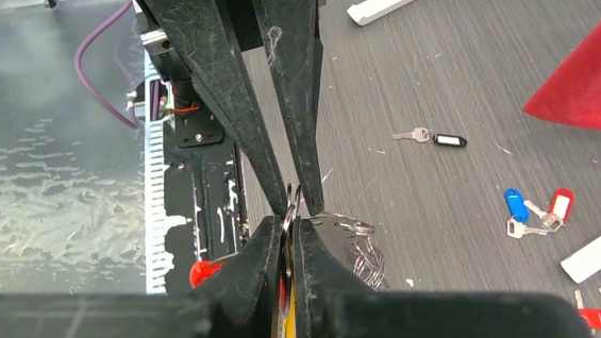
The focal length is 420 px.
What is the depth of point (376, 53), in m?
0.672
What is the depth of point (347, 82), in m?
0.650
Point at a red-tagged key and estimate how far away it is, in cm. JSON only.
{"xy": [562, 202], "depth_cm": 54.4}
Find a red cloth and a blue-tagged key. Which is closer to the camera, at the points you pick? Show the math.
Red cloth: at (590, 91), depth ~ 41.0 cm
Blue-tagged key: at (515, 200), depth ~ 55.0 cm
Depths: 41.0 < 55.0
Closer to the camera: red cloth
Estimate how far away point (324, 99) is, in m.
0.638
